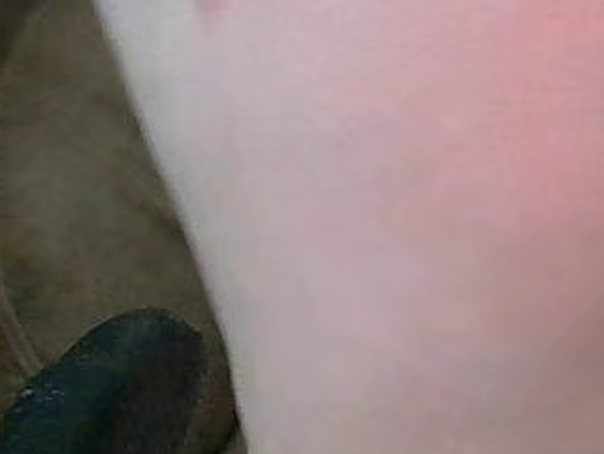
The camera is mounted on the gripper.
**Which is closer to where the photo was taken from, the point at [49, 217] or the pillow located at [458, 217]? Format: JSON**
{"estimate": "pillow located at [458, 217]"}

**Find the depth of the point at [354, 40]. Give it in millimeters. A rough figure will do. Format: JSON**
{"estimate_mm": 232}

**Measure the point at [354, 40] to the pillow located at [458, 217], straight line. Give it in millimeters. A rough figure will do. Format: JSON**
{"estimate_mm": 61}

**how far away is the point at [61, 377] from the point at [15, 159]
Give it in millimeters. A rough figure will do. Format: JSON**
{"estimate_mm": 515}

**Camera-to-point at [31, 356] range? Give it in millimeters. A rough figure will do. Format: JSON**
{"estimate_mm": 533}

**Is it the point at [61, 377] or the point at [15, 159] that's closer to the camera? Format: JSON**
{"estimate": "point at [61, 377]"}

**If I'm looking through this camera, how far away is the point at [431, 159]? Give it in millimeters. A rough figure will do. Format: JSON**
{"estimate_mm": 232}

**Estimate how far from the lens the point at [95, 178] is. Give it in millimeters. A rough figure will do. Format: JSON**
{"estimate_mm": 582}

